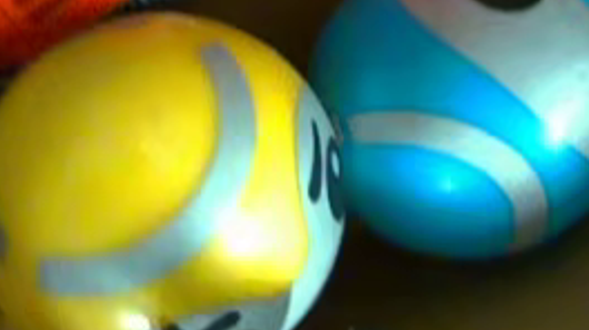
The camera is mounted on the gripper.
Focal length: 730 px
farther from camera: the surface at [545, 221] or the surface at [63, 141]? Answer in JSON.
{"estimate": "surface at [545, 221]"}
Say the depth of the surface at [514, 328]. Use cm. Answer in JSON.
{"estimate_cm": 11.7}
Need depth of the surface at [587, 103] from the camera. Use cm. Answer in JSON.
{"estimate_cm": 10.7}
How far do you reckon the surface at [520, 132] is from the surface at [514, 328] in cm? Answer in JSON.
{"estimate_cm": 3.3}
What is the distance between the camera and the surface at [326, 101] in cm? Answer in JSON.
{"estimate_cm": 11.5}
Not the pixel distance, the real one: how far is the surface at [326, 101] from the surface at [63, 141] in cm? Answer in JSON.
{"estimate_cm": 4.2}
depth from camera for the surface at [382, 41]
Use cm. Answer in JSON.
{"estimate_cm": 11.0}
